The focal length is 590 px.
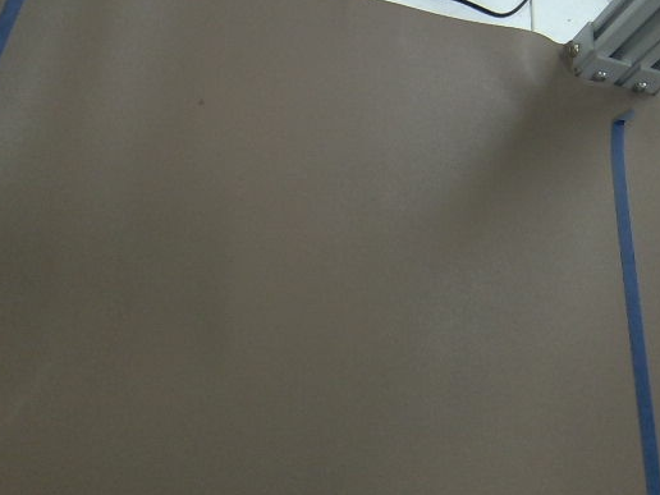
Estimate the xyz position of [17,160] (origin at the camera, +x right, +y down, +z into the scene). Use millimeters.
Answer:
(-165, -46, 307)

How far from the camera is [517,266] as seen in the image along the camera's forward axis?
0.36 metres

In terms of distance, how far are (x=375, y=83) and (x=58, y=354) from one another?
246mm

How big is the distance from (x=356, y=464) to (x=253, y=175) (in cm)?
16.3

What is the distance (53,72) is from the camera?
33.1 centimetres

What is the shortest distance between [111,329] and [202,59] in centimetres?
17.3

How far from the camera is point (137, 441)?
0.27 m

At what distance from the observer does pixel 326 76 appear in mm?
377

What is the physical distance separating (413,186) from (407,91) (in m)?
0.07

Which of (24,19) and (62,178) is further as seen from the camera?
(24,19)

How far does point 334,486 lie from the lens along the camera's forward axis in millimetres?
285

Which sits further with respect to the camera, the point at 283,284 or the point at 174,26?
the point at 174,26

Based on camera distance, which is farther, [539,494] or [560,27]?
[560,27]

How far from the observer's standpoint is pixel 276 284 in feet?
1.04

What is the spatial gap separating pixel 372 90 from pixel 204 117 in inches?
4.34

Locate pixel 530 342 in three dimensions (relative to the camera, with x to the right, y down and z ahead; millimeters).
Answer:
(112, 53, 340)

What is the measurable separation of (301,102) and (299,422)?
0.620 ft

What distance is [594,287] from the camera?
0.36 meters

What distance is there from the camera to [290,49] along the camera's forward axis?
378mm

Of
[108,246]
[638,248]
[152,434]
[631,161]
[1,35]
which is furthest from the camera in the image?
[631,161]

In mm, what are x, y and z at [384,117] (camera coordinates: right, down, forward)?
(34, -82, 375)

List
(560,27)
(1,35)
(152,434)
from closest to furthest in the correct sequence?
1. (152,434)
2. (1,35)
3. (560,27)

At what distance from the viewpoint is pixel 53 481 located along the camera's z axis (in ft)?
0.84
